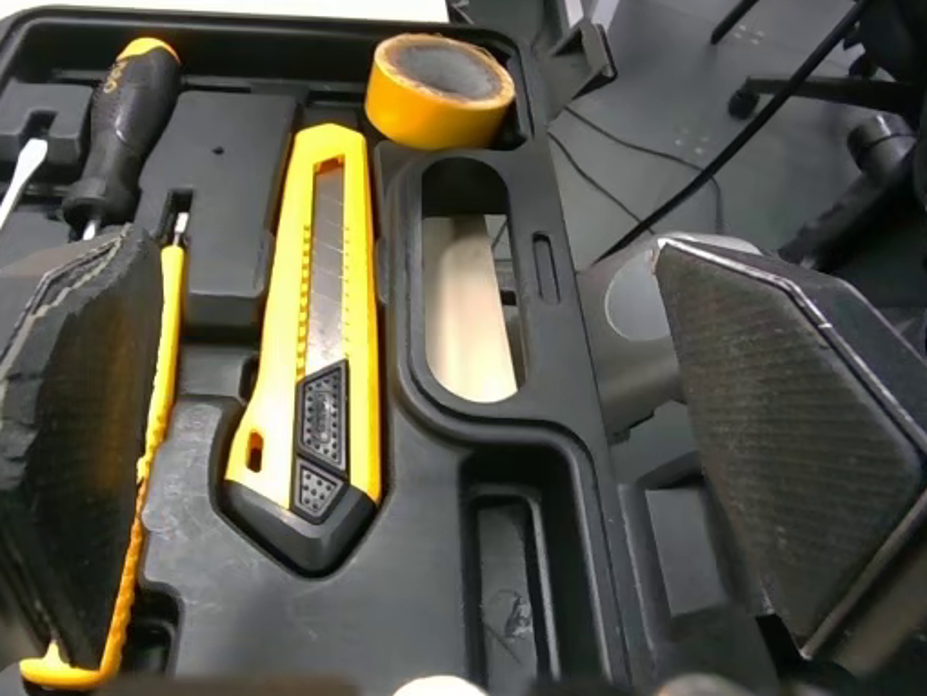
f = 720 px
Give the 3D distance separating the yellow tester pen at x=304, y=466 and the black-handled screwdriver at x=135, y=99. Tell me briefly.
roughly 12.8 centimetres

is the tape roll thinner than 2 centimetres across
No

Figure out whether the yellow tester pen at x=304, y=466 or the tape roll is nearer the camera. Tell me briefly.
It looks like the yellow tester pen is nearer.

